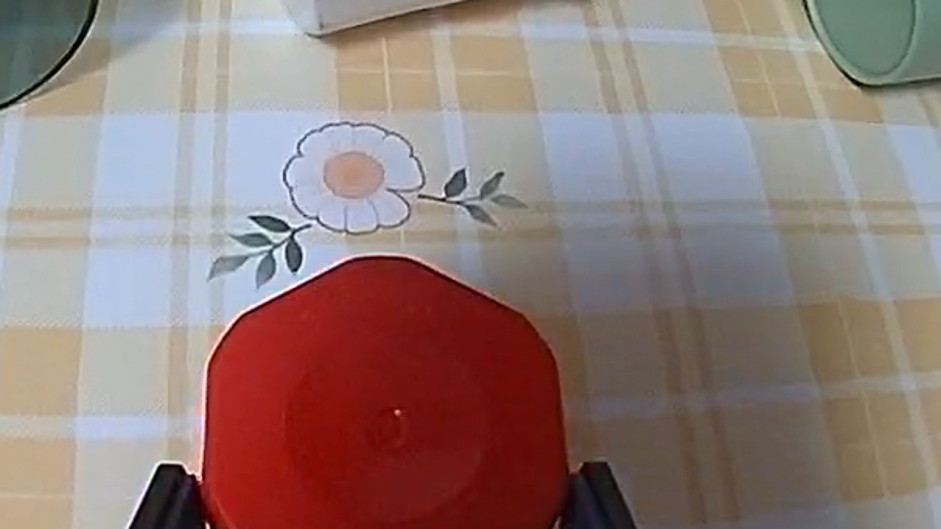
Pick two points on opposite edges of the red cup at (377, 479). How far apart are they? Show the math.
Physical size: about 4.4 cm
Endpoints: (201, 479), (565, 479)
Apparent size = 565 - 201 = 364 px
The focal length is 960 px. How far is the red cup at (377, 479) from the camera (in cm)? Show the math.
Distance from the camera = focal length * physical size / apparent size = 960 * 4.4 / 364 = 11.6 cm
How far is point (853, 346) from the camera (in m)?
0.207
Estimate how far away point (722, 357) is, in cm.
20.3
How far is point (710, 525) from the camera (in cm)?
18.4
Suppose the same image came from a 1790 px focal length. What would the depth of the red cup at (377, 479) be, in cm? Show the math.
Distance from the camera = focal length * physical size / apparent size = 1790 * 4.4 / 364 = 21.6 cm
